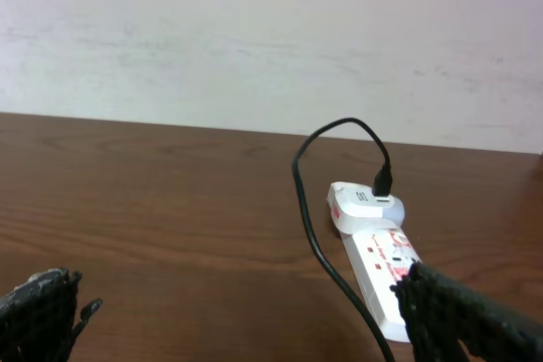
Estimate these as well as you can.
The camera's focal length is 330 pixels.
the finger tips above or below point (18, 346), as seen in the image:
above
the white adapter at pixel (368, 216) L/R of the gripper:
right
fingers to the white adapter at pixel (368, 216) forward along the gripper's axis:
213 mm
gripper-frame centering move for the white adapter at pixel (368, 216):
136 mm to the right and 100 mm down
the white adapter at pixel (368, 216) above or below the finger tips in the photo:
above
